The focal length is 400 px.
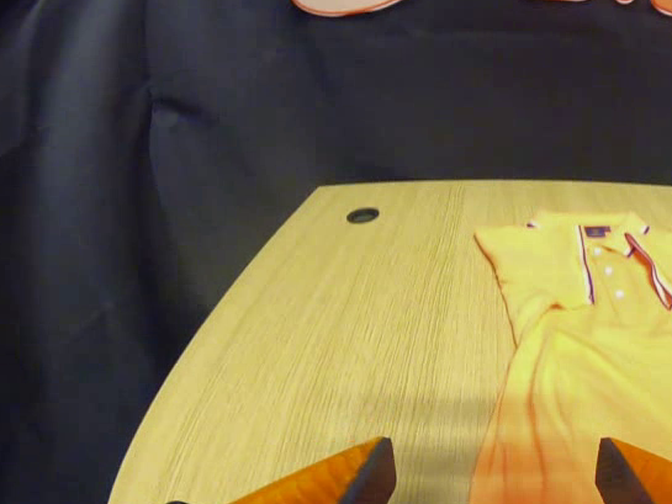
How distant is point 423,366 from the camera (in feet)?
1.17

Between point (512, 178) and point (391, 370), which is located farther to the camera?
point (512, 178)

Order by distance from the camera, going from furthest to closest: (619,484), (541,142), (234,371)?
(541,142) → (234,371) → (619,484)

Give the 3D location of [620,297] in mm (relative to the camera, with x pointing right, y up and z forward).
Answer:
(305, -54, 343)

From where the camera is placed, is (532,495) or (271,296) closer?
(532,495)

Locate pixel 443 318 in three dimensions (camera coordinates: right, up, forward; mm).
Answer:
(114, -82, 407)

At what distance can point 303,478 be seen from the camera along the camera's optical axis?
11.2 centimetres

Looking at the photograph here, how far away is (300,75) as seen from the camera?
0.70m

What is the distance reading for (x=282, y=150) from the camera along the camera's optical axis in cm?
78.6

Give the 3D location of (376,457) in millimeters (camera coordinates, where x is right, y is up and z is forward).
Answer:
(8, -82, 124)

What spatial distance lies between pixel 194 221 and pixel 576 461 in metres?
0.81

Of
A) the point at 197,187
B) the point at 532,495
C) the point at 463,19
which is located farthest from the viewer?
the point at 197,187

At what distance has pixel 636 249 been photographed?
396 mm

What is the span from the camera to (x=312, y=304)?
493mm

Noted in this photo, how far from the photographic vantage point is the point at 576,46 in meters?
0.47

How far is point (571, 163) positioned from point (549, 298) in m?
0.39

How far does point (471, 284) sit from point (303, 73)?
0.55 m

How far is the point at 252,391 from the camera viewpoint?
38.9 cm

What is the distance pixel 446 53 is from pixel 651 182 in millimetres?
473

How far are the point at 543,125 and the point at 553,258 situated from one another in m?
0.32

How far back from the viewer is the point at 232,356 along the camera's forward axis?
445mm

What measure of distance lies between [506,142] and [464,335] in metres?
0.45

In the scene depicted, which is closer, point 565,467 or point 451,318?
point 565,467
